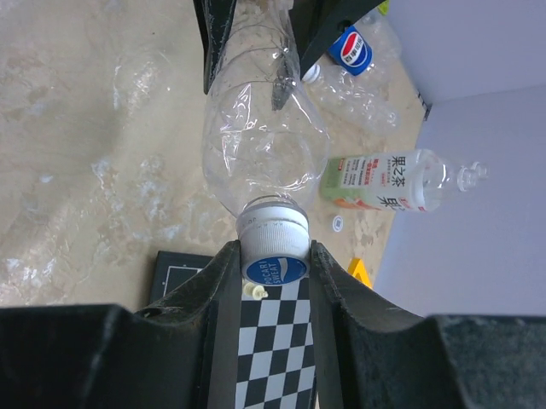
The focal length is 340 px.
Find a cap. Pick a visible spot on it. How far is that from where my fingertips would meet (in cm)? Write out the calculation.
Where the fingertips would meet: pixel (276, 250), depth ≈ 14.9 cm
Cap: pixel (271, 227), depth ≈ 13.6 cm
Ahead = object depth − fingertip depth = 13.6 − 14.9 = -1.3 cm
Right of the fingertips ≈ -0.2 cm
Down from the fingertips ≈ -1.1 cm
Straight-line distance = √(ahead² + right² + down²) = √((-1.3)² + (-0.2)² + (-1.1)²) = 1.7 cm
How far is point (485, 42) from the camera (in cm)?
69.5
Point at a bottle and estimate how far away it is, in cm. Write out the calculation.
Position in the image: (415, 179)
Edge pixels: (403, 210), (405, 152)
Apparent size = √((405 − 403)² + (210 − 152)²) = 58 px
Actual size ≈ 8.2 cm
Depth = focal length × actual size / apparent size = 340 × 8.2 / 58 = 48.1 cm
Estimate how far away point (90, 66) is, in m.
0.317
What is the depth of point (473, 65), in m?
0.753
